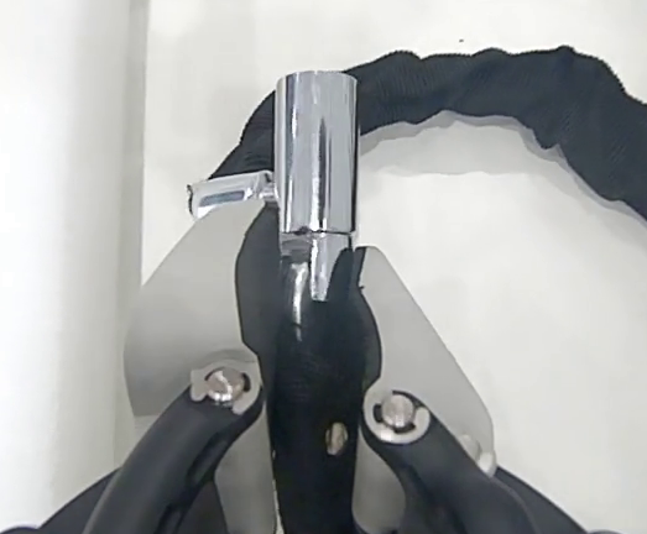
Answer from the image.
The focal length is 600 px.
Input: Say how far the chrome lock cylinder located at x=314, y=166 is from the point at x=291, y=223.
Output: 1.4 cm
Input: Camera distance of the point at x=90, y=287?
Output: 14.7 cm
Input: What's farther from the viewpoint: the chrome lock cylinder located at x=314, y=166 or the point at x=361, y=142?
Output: The point at x=361, y=142
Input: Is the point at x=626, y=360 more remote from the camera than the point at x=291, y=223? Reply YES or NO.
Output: YES
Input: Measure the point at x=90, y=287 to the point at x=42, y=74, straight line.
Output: 5.8 cm
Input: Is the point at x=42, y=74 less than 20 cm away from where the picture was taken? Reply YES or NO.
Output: YES
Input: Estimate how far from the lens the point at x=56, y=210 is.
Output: 14.1 cm
